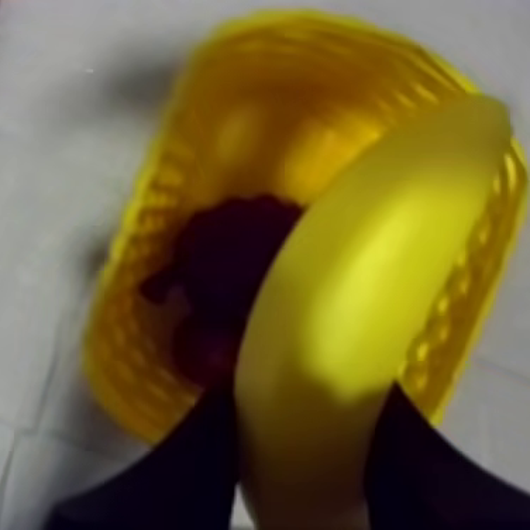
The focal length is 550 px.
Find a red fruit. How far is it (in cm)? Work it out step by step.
Location: (206, 350)
Endpoints: (197, 382), (211, 320)
Size in pixels = sqrt((211 - 197)^2 + (382 - 320)^2) = 64 px
Real size: about 3.5 cm
Distance = focal length * real size / size in pixels = 550 * 3.5 / 64 = 30.1 cm
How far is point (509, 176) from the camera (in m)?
0.266
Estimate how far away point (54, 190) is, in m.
0.289
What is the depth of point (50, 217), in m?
0.291
